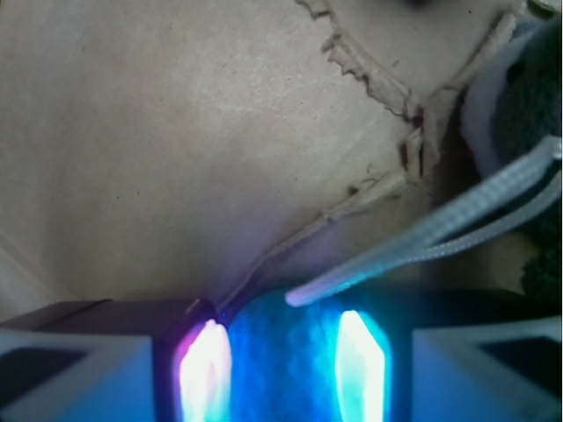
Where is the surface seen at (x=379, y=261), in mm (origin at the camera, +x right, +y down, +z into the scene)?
(26, 11, 68)

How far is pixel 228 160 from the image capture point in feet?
0.21

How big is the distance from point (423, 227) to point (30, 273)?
98 mm

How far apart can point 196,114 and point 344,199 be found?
3.8 centimetres

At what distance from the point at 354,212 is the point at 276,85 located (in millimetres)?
33

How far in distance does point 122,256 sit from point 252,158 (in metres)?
0.04

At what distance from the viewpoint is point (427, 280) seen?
7.0 centimetres

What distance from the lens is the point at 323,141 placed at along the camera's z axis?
0.06 m

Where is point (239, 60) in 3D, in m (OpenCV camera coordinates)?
(-0.006, -0.033, 0.061)

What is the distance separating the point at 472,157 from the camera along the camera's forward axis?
0.06 meters

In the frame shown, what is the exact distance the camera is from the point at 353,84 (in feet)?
0.20

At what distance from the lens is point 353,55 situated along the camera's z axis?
0.198 ft

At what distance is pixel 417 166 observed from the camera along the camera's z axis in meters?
0.06

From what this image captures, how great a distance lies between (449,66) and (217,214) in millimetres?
61

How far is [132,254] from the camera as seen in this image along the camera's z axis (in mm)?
69

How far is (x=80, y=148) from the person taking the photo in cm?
6.4

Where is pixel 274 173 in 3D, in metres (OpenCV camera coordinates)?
(0.001, -0.009, 0.065)

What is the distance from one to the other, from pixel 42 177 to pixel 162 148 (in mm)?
30
